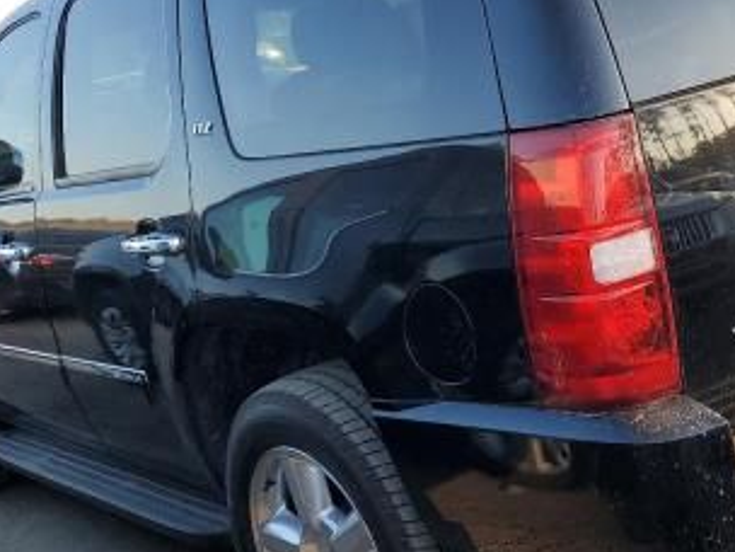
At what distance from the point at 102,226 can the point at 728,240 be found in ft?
6.07

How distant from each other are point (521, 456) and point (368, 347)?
0.45m

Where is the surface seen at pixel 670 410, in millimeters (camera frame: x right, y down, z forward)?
(533, 236, 2059)

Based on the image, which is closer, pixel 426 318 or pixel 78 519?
pixel 426 318

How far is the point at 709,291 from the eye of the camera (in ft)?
6.94

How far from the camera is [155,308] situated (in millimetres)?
3174

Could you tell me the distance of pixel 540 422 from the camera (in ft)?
6.94

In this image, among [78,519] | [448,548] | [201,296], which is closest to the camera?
[448,548]

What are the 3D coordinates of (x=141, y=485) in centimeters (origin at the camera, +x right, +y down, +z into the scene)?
(-67, 63, 371)

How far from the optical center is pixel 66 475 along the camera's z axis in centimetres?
404

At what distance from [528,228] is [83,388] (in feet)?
6.89

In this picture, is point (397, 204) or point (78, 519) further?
point (78, 519)

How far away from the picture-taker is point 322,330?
2.58 meters

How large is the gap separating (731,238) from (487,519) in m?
0.71

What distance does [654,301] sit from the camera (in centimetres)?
207

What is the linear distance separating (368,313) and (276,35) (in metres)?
0.74

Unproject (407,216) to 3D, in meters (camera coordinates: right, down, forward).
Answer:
(0.08, -0.11, 2.31)

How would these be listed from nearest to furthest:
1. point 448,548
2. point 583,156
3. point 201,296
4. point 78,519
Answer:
point 583,156
point 448,548
point 201,296
point 78,519

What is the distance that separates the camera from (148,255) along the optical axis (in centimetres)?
312

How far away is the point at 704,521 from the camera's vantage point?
201 centimetres

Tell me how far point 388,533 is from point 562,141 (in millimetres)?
907

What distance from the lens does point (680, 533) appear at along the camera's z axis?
2.02 m

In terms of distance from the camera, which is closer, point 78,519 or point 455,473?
point 455,473
